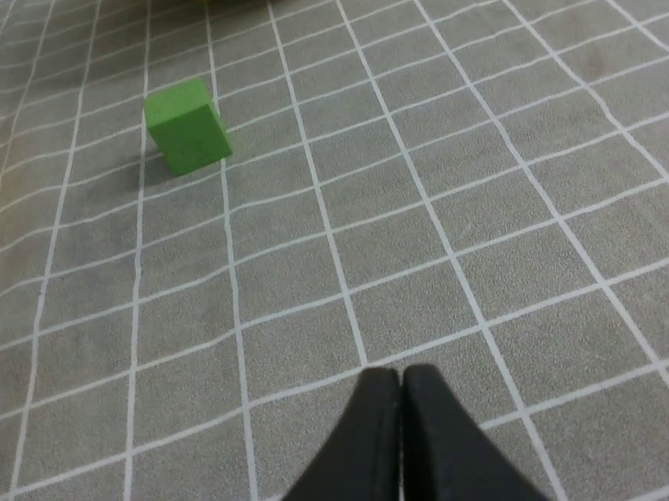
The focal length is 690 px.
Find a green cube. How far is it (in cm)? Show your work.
Pixel: (184, 127)
Opposite edges: (168, 87), (201, 166)
Size in the image = √((201 - 168)² + (166 - 87)²) = 86 px
Actual size ≈ 4.9 cm
Distance from the camera = focal length · actual size / size in the image = 690 · 4.9 / 86 = 39.3 cm
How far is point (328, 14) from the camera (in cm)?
49.9
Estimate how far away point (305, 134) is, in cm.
39.6
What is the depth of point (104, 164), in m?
0.43
